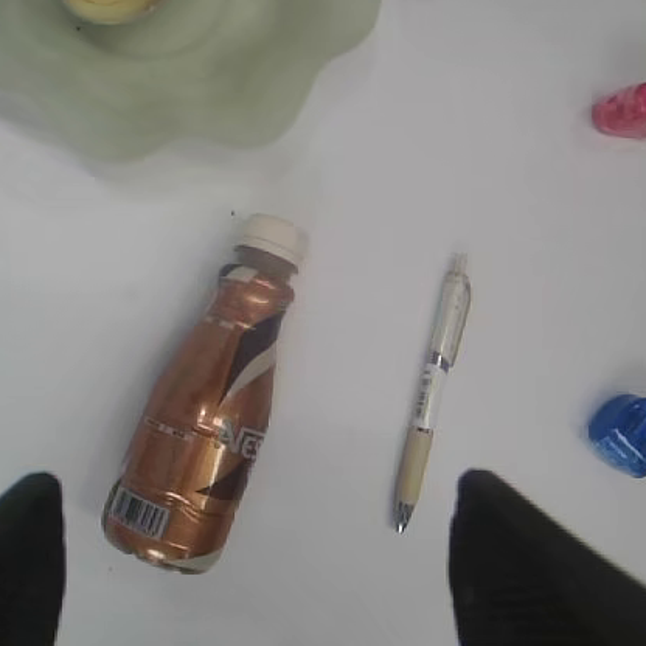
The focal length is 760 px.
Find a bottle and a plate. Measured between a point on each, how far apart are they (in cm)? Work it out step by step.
Bottle: at (176, 494), depth ≈ 32.9 cm
Plate: at (221, 64), depth ≈ 38.7 cm
Difference across the image ≈ 20.5 cm
Depth difference = 38.7 − 32.9 = 5.8 cm
Straight-line distance = √(difference across the image² + depth difference²) = √(20.5² + 5.8²) = 21.3 cm
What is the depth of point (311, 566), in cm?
39.5
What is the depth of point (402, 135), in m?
0.404
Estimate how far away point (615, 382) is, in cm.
42.1
